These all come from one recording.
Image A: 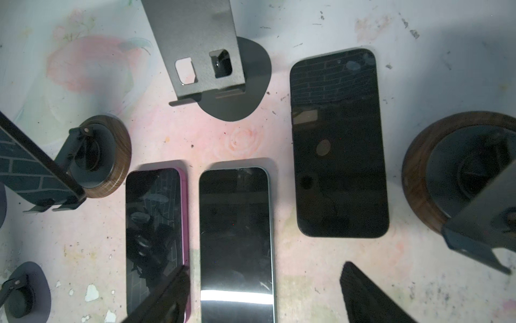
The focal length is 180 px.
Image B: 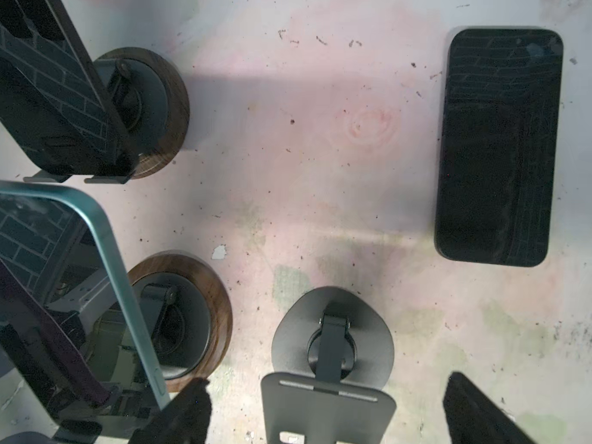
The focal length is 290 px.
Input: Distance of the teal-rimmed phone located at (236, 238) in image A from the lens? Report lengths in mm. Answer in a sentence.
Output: The distance from the camera to the teal-rimmed phone located at (236, 238) in image A comes out to 169 mm.
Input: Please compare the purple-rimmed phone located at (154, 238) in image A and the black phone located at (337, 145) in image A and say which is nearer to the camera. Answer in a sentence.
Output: Between the purple-rimmed phone located at (154, 238) in image A and the black phone located at (337, 145) in image A, the one that comes first in depth is the black phone.
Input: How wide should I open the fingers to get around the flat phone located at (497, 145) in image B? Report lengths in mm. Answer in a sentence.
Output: A gripper closing on the flat phone located at (497, 145) in image B needs an opening of about 74 mm.
